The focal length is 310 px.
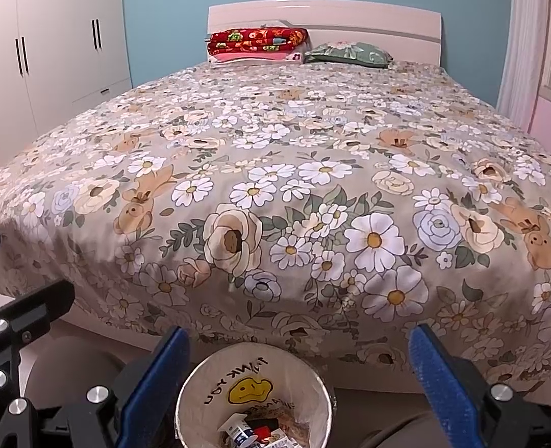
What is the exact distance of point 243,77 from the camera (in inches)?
55.85

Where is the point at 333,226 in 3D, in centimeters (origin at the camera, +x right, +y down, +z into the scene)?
(7.2, 0.3, 38.6)

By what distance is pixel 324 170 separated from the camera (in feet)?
1.528

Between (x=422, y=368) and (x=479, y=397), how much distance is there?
33 mm

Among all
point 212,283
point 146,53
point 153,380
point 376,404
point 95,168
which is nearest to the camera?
point 153,380

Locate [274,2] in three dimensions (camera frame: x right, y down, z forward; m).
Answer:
(-0.043, -1.700, 1.961)

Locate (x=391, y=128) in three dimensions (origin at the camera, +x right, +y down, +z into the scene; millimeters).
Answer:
(265, -227, 676)

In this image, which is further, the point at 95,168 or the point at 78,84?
the point at 78,84

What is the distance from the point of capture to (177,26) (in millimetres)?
2222

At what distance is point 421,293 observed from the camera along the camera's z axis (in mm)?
343

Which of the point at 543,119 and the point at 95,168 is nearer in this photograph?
the point at 95,168

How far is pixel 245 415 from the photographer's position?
609mm

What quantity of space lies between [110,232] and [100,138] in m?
0.483

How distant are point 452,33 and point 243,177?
7.560ft

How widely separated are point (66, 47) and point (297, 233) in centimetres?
252.9

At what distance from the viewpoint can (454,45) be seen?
1790 millimetres

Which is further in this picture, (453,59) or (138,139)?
(453,59)

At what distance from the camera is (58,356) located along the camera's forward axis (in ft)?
1.019

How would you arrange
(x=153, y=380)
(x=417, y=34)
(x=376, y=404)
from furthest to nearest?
(x=417, y=34) > (x=376, y=404) > (x=153, y=380)

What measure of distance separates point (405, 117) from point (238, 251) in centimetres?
64.0

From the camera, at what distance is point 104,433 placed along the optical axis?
0.060 metres

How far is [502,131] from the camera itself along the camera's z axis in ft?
2.415

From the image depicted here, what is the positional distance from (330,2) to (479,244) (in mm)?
2268
